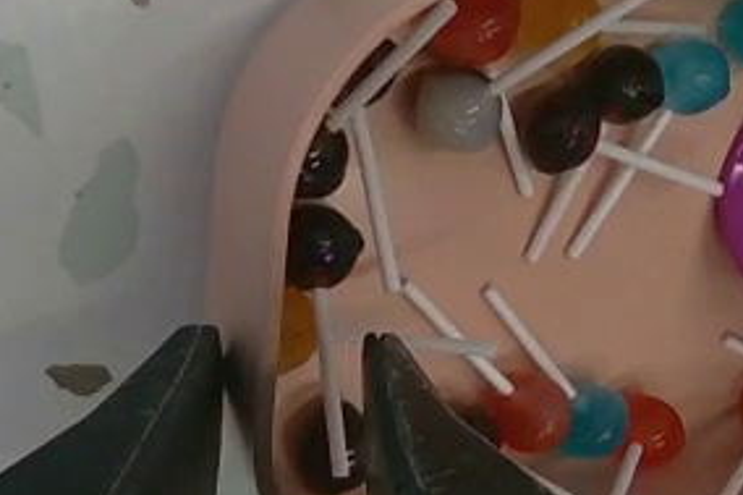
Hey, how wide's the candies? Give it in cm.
1.2 cm
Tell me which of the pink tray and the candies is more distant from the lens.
the candies
